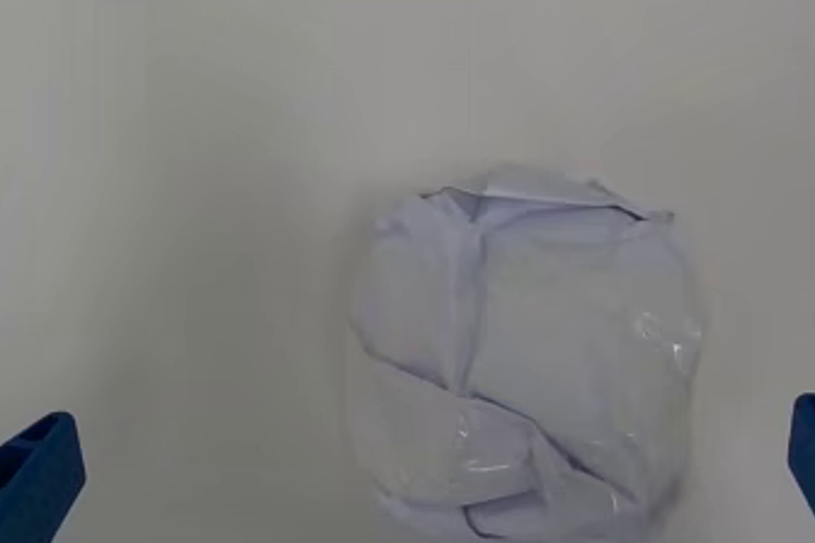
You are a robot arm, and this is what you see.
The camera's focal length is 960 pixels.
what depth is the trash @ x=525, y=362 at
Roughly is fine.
166 millimeters
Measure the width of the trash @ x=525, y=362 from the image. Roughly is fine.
65 millimeters
